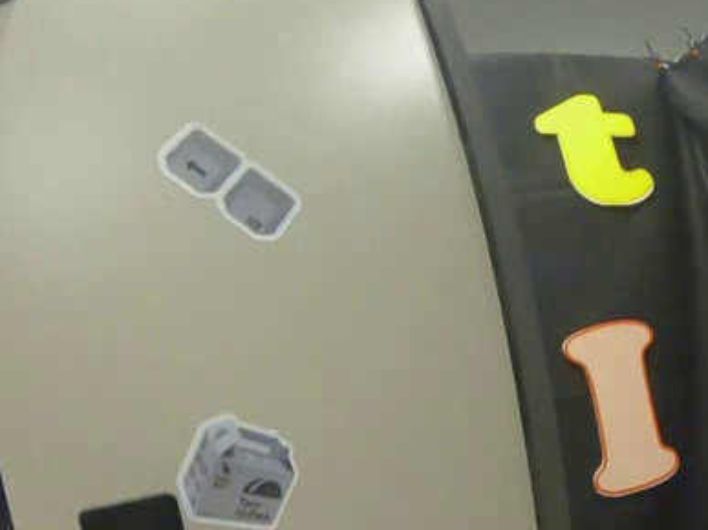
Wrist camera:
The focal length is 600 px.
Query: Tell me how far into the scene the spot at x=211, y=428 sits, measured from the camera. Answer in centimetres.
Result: 25.6 cm
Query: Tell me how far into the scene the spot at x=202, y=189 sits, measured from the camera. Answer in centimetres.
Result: 29.8 cm
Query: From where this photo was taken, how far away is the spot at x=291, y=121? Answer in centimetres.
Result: 32.4 cm
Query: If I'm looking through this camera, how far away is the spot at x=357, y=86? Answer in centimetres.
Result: 34.3 cm
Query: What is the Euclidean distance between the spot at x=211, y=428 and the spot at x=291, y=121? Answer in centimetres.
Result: 19.3 cm
